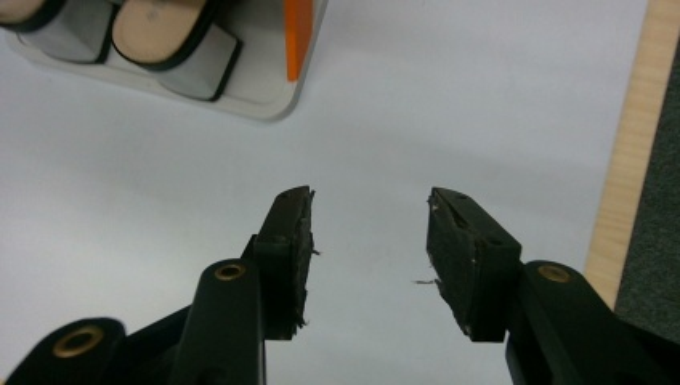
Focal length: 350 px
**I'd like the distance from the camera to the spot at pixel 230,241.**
253 mm

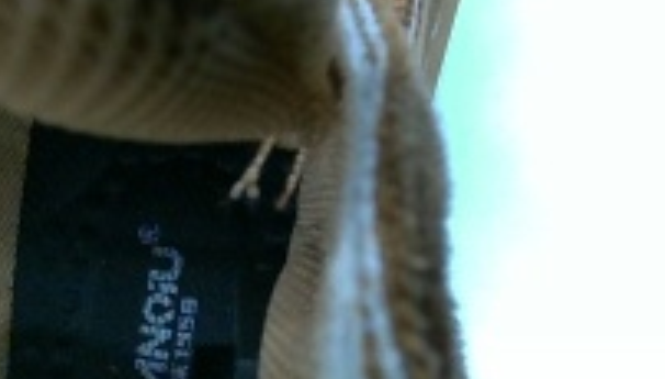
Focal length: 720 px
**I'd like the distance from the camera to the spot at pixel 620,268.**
212 mm

